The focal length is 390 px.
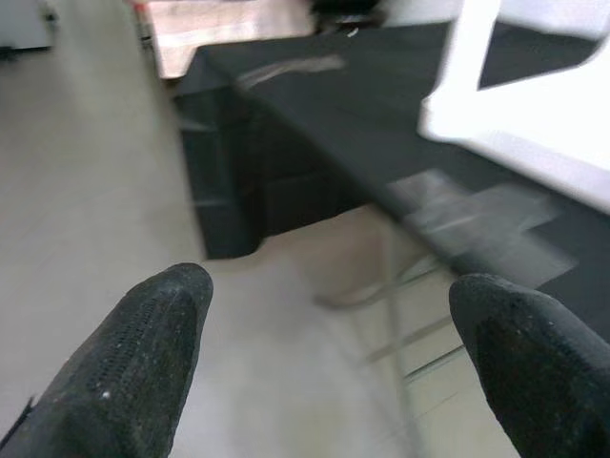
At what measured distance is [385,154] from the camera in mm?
371

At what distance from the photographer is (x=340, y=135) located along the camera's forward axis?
0.407 metres

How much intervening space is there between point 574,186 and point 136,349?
35.2cm

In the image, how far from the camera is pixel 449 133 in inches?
15.19

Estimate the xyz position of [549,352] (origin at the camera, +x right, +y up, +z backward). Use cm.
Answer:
(4.2, -2.1, -6.6)

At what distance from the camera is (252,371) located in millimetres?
883

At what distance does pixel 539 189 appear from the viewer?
0.323 m

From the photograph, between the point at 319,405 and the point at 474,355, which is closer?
the point at 474,355

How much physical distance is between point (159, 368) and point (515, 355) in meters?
0.066

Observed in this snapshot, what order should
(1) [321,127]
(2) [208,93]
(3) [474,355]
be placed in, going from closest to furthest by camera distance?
1. (3) [474,355]
2. (1) [321,127]
3. (2) [208,93]

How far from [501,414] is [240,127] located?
2.815 ft

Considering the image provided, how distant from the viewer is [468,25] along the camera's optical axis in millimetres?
339

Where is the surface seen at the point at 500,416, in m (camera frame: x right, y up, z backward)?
(0.039, -0.038, -0.079)

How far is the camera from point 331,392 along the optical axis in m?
0.851

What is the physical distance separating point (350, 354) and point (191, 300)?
2.929ft

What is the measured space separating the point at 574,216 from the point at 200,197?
80.1 cm

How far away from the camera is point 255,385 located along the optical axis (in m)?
0.859

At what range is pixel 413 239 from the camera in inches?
11.11

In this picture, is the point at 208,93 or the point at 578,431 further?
the point at 208,93

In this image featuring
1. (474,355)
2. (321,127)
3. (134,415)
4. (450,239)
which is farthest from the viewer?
(321,127)

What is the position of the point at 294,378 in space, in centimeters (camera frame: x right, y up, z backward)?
(-2.9, -33.8, -87.4)

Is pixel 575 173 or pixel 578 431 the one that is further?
pixel 575 173

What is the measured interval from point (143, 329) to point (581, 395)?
0.073m
